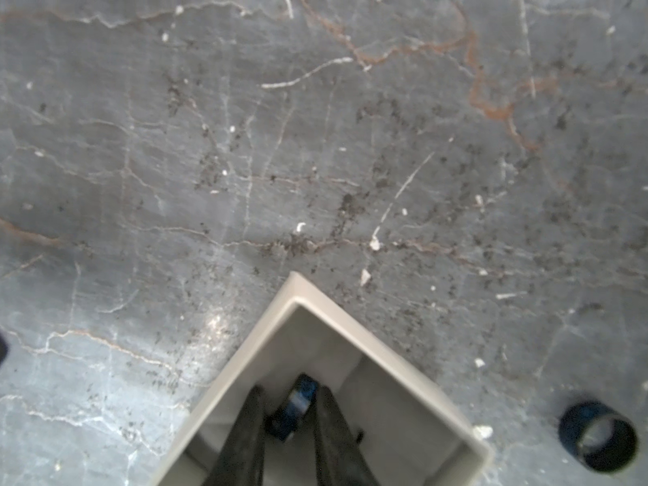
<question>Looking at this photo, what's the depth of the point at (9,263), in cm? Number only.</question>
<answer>8.8</answer>
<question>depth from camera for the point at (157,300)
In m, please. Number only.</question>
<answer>0.096</answer>
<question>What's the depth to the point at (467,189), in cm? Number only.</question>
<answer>10.5</answer>
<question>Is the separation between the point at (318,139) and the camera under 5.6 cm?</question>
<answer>No</answer>
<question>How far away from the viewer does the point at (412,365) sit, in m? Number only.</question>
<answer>0.110</answer>
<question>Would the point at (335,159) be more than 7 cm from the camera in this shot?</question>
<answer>Yes</answer>
